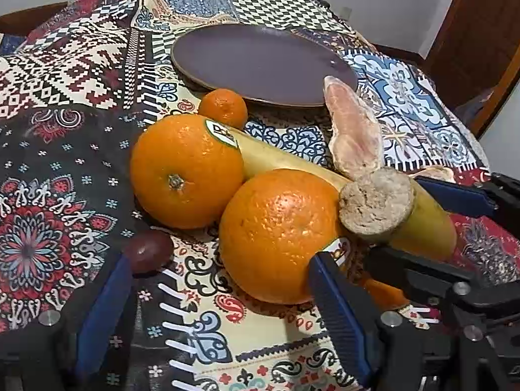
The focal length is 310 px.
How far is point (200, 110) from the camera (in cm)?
22.0
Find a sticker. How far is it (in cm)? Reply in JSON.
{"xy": [214, 129], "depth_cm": 15.4}
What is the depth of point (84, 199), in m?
0.167
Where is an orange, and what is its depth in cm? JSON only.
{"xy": [281, 217], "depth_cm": 12.8}
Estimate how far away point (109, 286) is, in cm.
9.1
